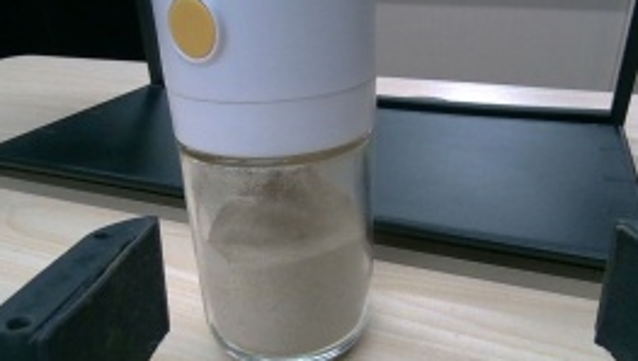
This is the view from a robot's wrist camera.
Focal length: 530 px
Input: how far is pixel [289, 342] from the shaker located at [272, 158] in real life
(1) 6.5 cm
(2) 13.1 cm
(3) 53.2 cm
(4) 26.4 cm
Output: 1
Input: Which is the far one, pixel [236, 304] or the shaker located at [272, 158]?
(1) the shaker located at [272, 158]
(2) pixel [236, 304]
Output: 2
Input: What's the camera depth reading for pixel [294, 311]?
(1) 23.9 cm
(2) 15.9 cm
(3) 53.6 cm
(4) 35.7 cm
Output: 2
